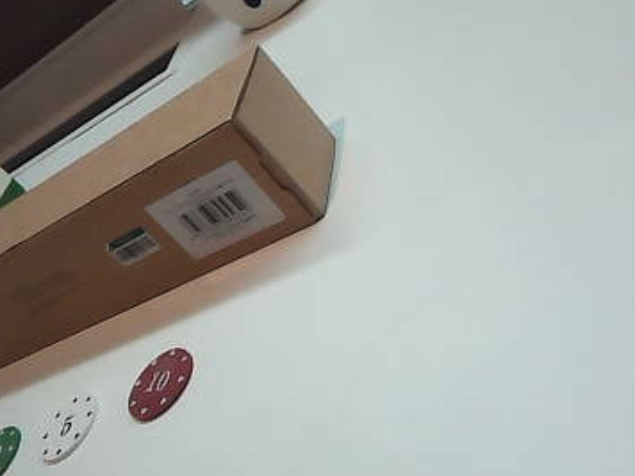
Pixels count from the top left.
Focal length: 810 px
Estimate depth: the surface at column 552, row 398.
9.4 in.
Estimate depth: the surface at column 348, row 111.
17.3 in.
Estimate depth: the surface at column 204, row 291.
16.0 in.
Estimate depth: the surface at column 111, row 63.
32.4 in.
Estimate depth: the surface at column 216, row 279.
16.0 in.
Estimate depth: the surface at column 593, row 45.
13.5 in.
